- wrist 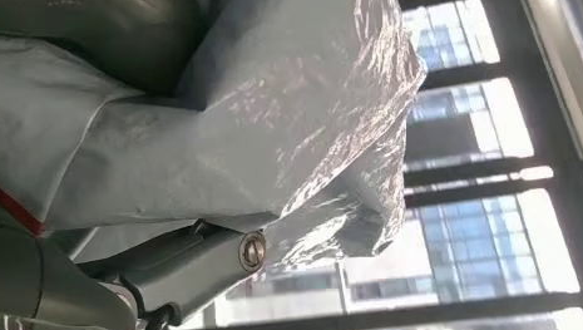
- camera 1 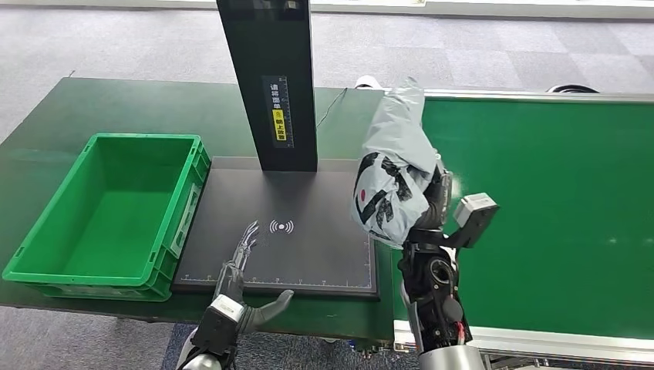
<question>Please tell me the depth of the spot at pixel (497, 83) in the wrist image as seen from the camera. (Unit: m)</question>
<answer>3.05 m</answer>
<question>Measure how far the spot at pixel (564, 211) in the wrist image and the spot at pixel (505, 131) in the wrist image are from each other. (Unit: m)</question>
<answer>0.49 m</answer>
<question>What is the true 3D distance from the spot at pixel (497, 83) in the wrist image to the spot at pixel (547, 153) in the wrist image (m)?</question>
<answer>0.46 m</answer>
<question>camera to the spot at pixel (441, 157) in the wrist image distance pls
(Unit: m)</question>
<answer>3.09 m</answer>
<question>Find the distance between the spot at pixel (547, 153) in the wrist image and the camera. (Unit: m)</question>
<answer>2.83 m</answer>
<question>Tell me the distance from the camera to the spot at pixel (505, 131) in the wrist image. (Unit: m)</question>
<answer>2.99 m</answer>
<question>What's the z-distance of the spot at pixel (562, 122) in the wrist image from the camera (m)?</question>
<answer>2.84 m</answer>
